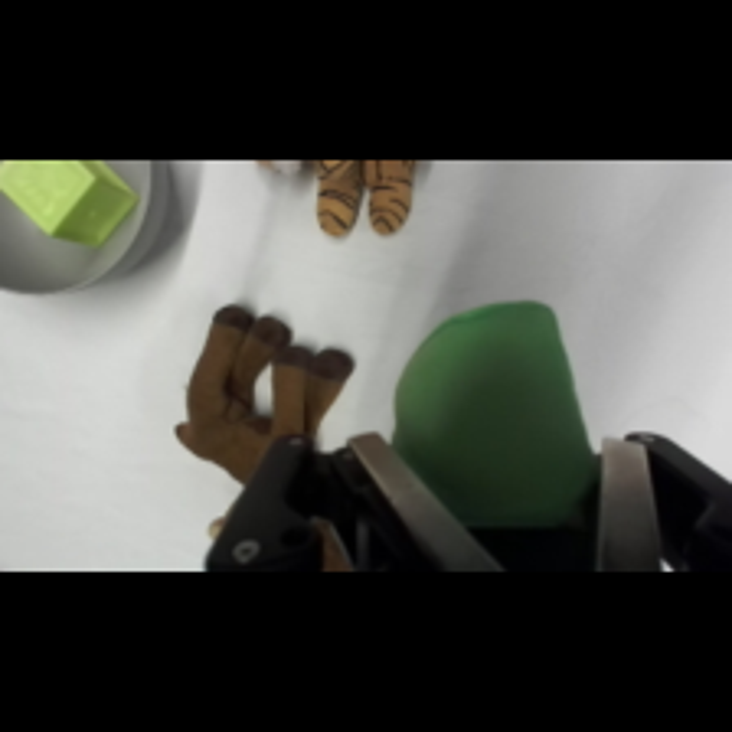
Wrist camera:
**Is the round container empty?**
No, a block is in it.

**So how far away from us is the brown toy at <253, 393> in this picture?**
Along the camera's viewing axis, the brown toy at <253, 393> is 335 mm out.

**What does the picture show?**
A gripper is over a white surface with a green object between its jaws, near a brown plush toy, striped plush legs and a round container holding a yellow-green block.

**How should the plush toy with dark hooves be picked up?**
Grip its soft body gently.

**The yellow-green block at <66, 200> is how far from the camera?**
The distance between the lens and the yellow-green block at <66, 200> is 276 mm.

